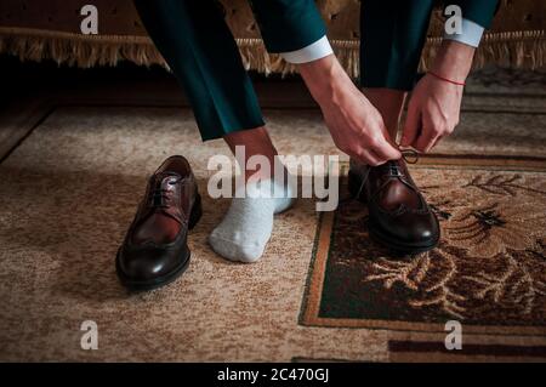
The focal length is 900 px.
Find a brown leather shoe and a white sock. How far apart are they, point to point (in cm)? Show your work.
Brown leather shoe: pixel (160, 228), depth ≈ 151.2 cm
White sock: pixel (250, 222), depth ≈ 157.2 cm
Gap in the image plane ≈ 14.9 cm
Depth gap = 157.2 − 151.2 = 6.0 cm
Total distance = √(gap in the image plane² + depth gap²) = √(14.9² + 6.0²) = 16.1 cm
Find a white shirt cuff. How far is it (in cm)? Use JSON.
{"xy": [310, 52], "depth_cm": 142.2}
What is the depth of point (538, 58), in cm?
184.3
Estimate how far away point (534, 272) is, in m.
1.484
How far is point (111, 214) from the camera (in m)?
1.715
